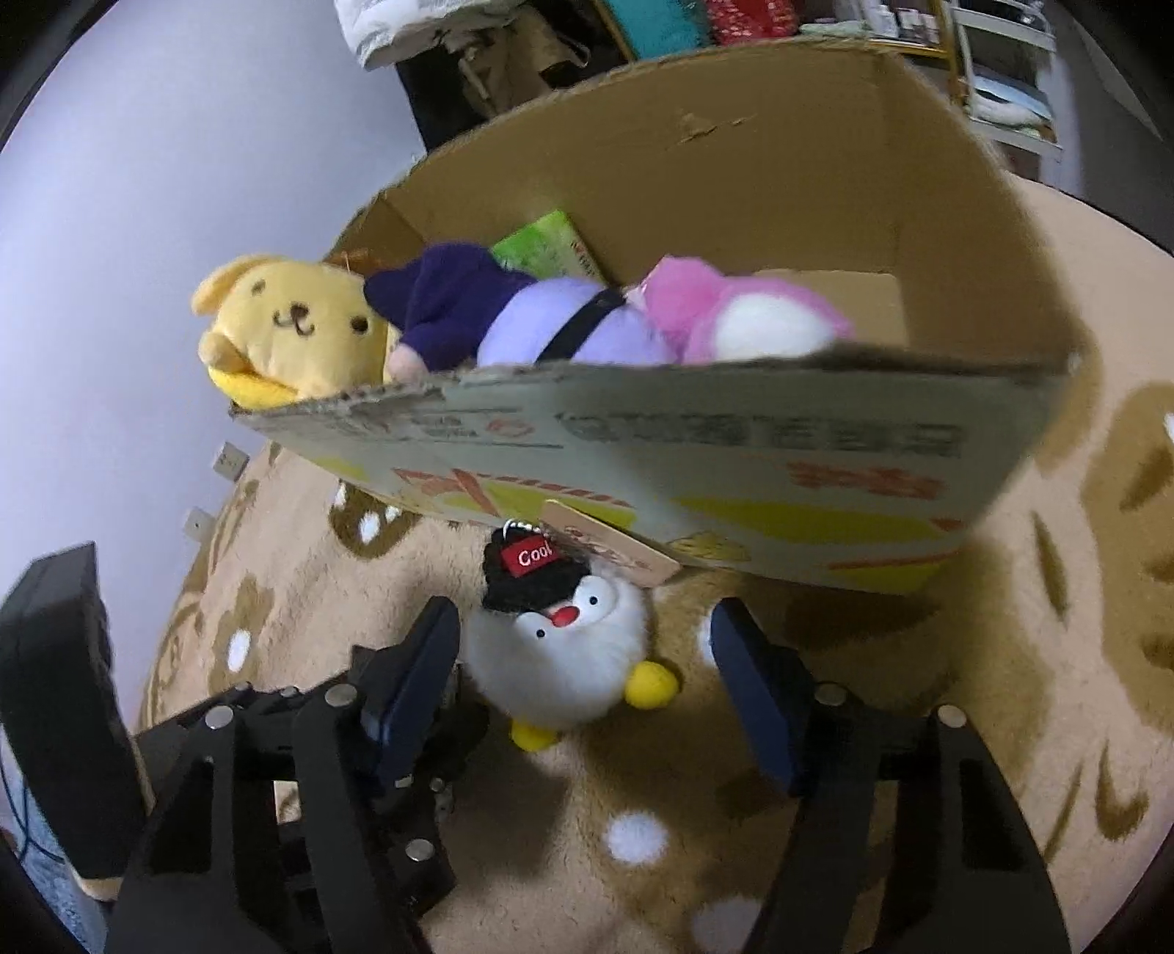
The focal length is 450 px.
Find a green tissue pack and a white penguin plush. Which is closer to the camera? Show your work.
Green tissue pack: at (551, 245), depth ≈ 17.0 cm
White penguin plush: at (565, 660), depth ≈ 12.4 cm
Depths: 12.4 < 17.0
Closer: white penguin plush
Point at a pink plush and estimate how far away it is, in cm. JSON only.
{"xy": [734, 315], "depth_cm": 6.0}
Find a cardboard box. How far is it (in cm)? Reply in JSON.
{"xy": [734, 448], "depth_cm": 6.0}
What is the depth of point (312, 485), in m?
0.287
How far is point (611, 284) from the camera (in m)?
0.221
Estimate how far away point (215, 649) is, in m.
0.268
